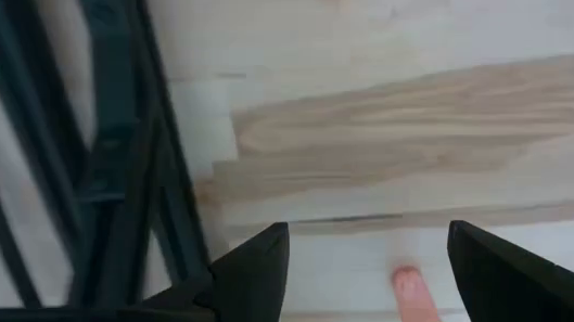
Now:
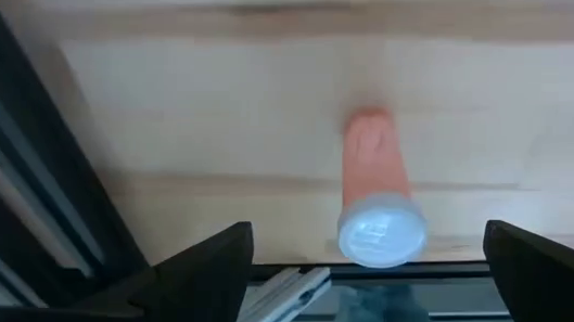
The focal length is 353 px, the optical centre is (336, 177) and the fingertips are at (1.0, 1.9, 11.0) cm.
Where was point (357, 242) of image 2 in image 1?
out of view
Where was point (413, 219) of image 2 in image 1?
out of view
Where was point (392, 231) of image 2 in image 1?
out of view
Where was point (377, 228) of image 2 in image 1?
out of view
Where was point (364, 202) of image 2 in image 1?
out of view
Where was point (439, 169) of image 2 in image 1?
[453, 299]
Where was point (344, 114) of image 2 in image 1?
[390, 270]
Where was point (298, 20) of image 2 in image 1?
[365, 223]
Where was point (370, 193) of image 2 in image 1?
out of view
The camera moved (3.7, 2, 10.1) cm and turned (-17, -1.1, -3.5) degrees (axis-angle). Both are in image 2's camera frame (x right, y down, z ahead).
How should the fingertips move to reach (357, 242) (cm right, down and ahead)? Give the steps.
Match in image 1: out of view, so can't triangulate
Depth by eye ~ 10.4 cm
Right of the camera = (x - centre x) * depth / focal length = (357 - 336) * 10.4 / 353 = 0.6 cm
Down from the camera = (y - centre y) * depth / focal length = (242 - 177) * 10.4 / 353 = 1.9 cm
From the fingertips = (right, down, depth) - fingertips = (0.6, 1.9, 10.4) - (1.0, 1.9, 11.0) = (-0.4, 0.0, -0.6) cm
Would closing now pinch that exact spot? yes
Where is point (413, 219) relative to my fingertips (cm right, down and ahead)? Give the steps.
Match in image 1: out of view, so can't triangulate
Depth by eye ~ 10.1 cm
Right of the camera = (x - centre x) * depth / focal length = (413 - 336) * 10.1 / 353 = 2.2 cm
Down from the camera = (y - centre y) * depth / focal length = (219 - 177) * 10.1 / 353 = 1.2 cm
From the fingertips = (right, down, depth) - fingertips = (2.2, 1.2, 10.1) - (1.0, 1.9, 11.0) = (1.2, -0.7, -0.9) cm
Would closing now pinch that exact spot? yes
